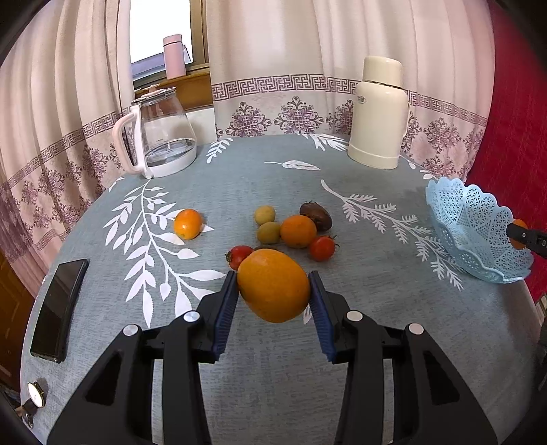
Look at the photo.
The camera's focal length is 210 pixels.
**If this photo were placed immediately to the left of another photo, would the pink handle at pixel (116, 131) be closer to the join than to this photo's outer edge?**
no

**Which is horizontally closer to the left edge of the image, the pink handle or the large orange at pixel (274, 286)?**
the pink handle

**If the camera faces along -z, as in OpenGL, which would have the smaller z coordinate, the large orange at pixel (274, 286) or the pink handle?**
the pink handle

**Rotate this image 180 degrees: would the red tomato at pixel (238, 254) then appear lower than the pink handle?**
no

